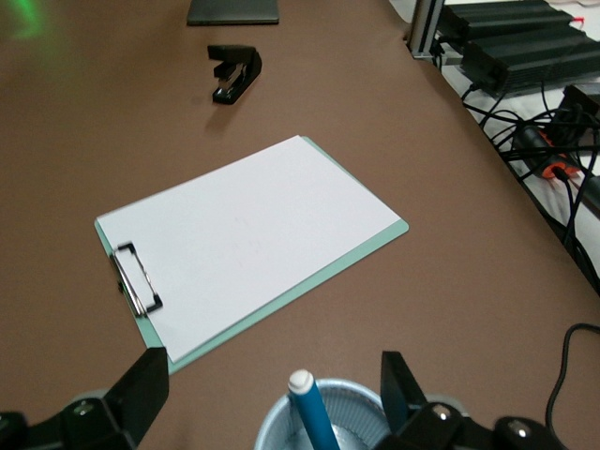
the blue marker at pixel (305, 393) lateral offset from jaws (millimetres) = 13 right
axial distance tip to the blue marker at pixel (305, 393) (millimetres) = 31
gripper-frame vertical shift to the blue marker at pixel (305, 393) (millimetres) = 36 down
